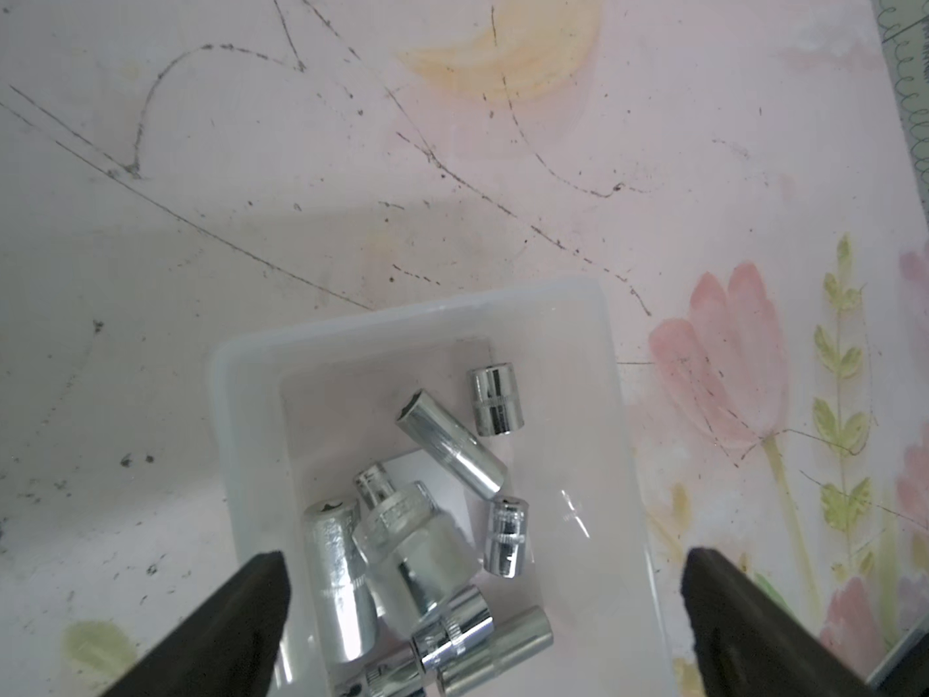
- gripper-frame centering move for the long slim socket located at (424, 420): 2.3 cm to the left / 2.0 cm down.
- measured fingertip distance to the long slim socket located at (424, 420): 8.2 cm.
